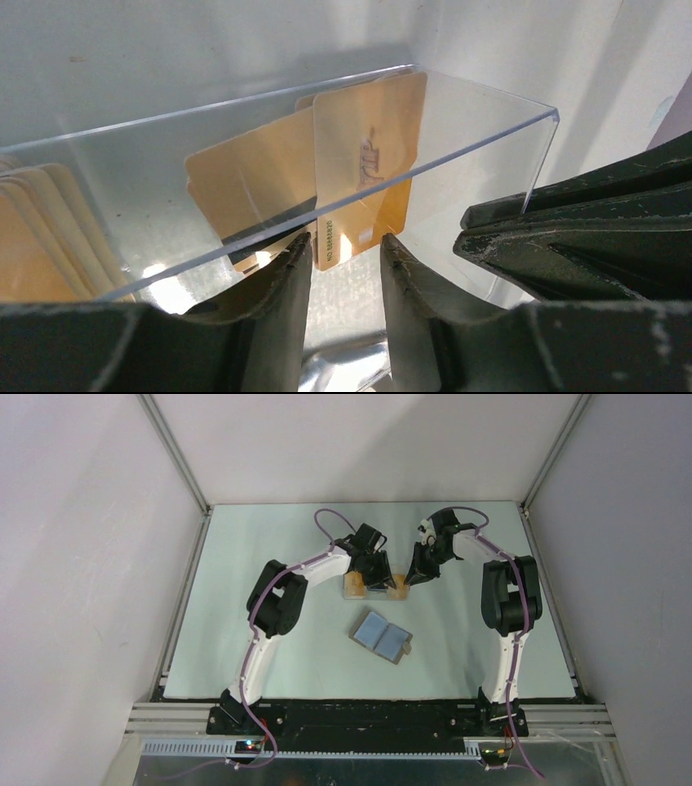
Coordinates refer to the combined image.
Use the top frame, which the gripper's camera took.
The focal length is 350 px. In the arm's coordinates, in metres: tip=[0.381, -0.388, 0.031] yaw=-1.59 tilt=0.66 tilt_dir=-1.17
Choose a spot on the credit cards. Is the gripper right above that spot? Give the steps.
Credit cards: pixel (367, 147)
Spot straight below the gripper: (334, 231)
Gap right in the picture ≈ 0.017 m
Gap up in the picture ≈ 0.035 m
Picture right, in the arm's axes = (cos(yaw), sin(yaw)) = (cos(-1.59), sin(-1.59)) = (-0.019, -1.000)
Picture up, in the arm's axes = (-sin(yaw), cos(yaw)) = (1.000, -0.019)
Move = gap right × picture right + gap up × picture up = 0.017 × (-0.019, -1.000) + 0.035 × (1.000, -0.019) = (0.035, -0.018) m
Goal = tip + move = (0.381, -0.388) + (0.035, -0.018) = (0.416, -0.406) m
Distance to move = √(0.035² + (-0.018)²) = 0.039 m
Lined up (within 0.02 m)? 0.039 ≥ 0.02, so no
